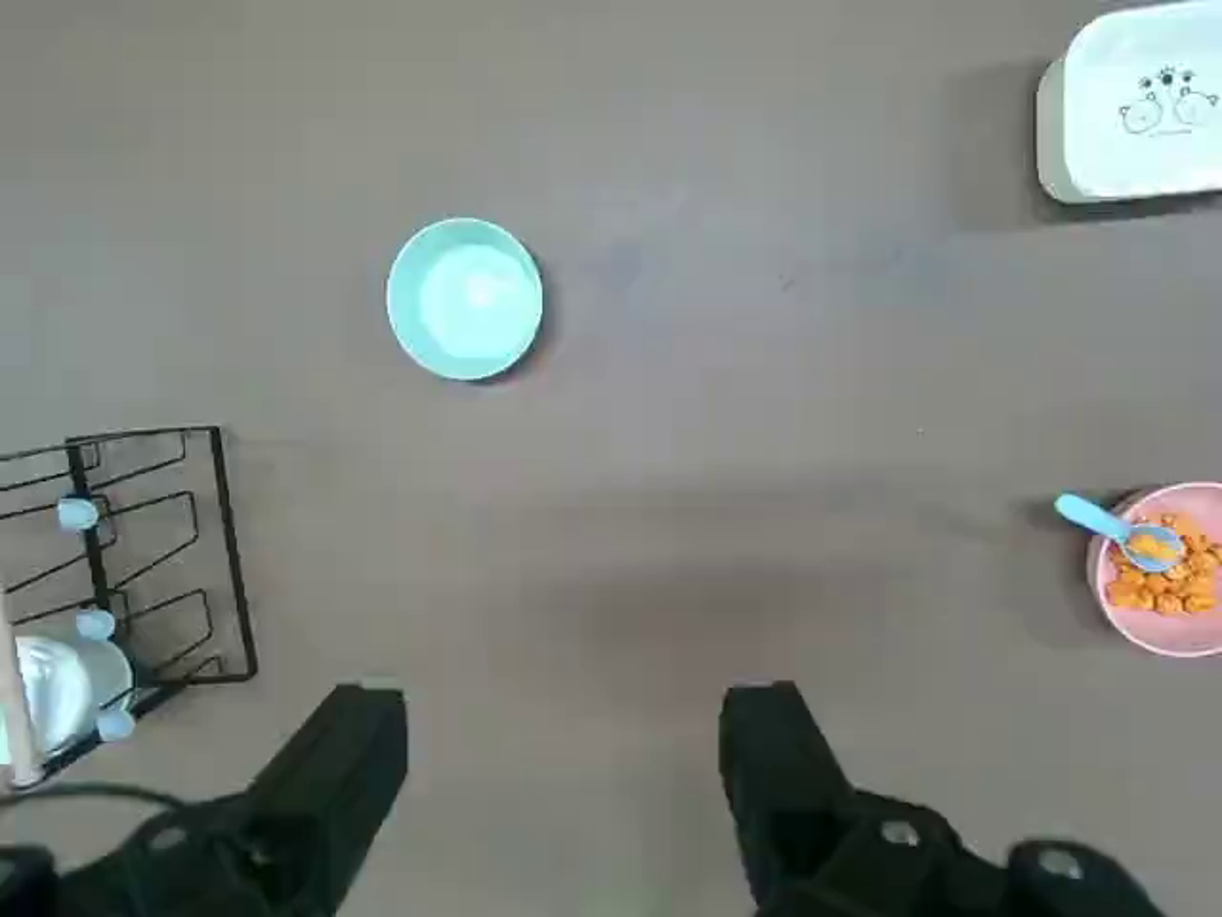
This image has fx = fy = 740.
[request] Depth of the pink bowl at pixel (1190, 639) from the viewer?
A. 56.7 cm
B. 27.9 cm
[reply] A
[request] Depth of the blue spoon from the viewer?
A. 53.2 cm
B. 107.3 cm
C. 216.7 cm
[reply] A
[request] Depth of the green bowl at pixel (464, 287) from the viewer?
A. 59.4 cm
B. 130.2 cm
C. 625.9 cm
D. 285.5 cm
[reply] A
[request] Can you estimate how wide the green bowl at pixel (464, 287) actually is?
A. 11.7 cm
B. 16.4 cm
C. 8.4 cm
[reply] A
